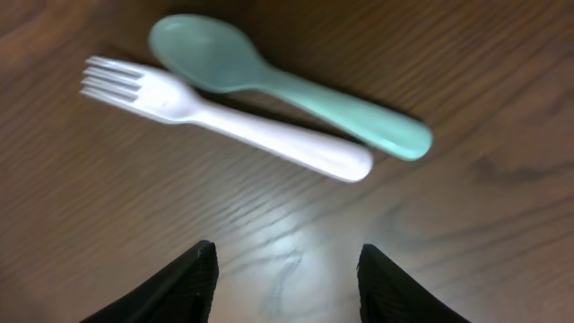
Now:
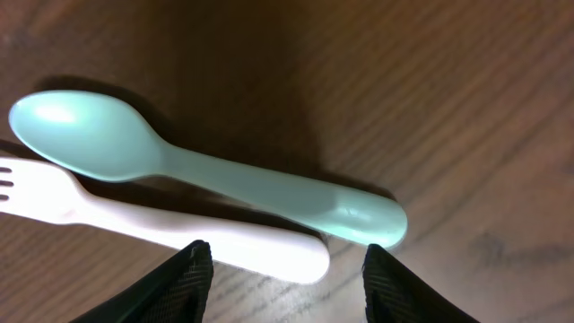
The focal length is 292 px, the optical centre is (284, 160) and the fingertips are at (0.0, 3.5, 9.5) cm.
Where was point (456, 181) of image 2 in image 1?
[470, 115]
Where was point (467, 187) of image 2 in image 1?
[477, 121]
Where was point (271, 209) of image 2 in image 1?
[334, 122]
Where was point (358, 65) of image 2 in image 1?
[413, 16]
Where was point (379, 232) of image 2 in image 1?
[411, 147]
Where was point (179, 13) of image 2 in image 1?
out of view
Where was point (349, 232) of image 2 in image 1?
[389, 145]
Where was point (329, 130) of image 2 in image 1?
[384, 66]
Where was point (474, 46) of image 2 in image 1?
[503, 8]
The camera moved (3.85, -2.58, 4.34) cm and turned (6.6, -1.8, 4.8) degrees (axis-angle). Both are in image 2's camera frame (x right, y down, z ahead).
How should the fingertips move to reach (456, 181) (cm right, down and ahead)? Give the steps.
Match in image 1: (470, 115)
Lens distortion: small
With the camera's turn undone = (470, 115) rotated by (-6.6, 1.8, -4.8) degrees = (477, 133)
Shift in y = 133 − 181 = -48 px
Pixels from centre = 133 − 160 = -27 px
Depth = (focal length × move down − pixels from centre × move ahead) / shift = (292 × (-2.58) − (-27) × 4.34) / (-48) = (-753.36 − (-117.18)) / (-48) = -636.18 / (-48) = 13.3 cm
Right of the camera = (x − centre x) × depth / focal length = (456 − 284) × 13.3 / 292 = 7.8 cm
Down from the camera = (y − centre y) × depth / focal length = (181 − 160) × 13.3 / 292 = 1.0 cm
From the fingertips = (right, down, depth) − fingertips = (7.8, 1.0, 13.3) − (0.0, 3.5, 9.5) = (7.8, -2.5, 3.8) cm
Between the fingers? no
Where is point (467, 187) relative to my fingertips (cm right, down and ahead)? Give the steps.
Match in image 1: (477, 121)
Lens distortion: small
With the camera's turn undone = (477, 121) rotated by (-6.6, 1.8, -4.8) degrees = (485, 138)
Shift in y = 138 − 187 = -49 px
Pixels from centre = 138 − 160 = -22 px
Depth = (focal length × move down − pixels from centre × move ahead) / shift = (292 × (-2.58) − (-22) × 4.34) / (-49) = (-753.36 − (-95.48)) / (-49) = -657.88 / (-49) = 13.4 cm
Right of the camera = (x − centre x) × depth / focal length = (467 − 284) × 13.4 / 292 = 8.4 cm
Down from the camera = (y − centre y) × depth / focal length = (187 − 160) × 13.4 / 292 = 1.2 cm
From the fingertips = (right, down, depth) − fingertips = (8.4, 1.2, 13.4) − (0.0, 3.5, 9.5) = (8.4, -2.3, 3.9) cm
Between the fingers? no
